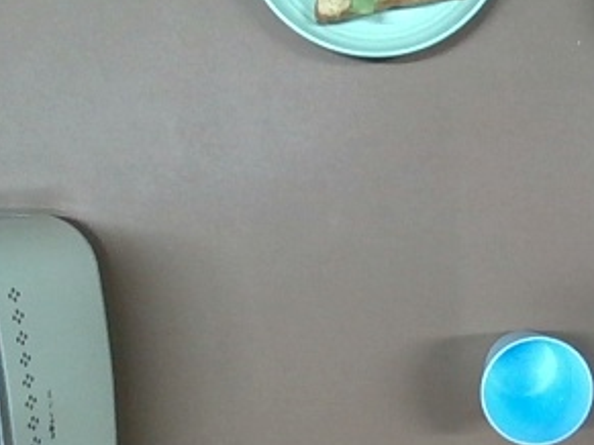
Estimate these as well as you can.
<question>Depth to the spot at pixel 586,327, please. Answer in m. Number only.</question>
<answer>0.589</answer>
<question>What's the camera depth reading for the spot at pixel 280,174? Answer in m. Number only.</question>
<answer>0.621</answer>
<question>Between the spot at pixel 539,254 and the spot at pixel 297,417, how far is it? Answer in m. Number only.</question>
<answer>0.231</answer>
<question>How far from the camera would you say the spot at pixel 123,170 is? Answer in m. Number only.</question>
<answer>0.640</answer>
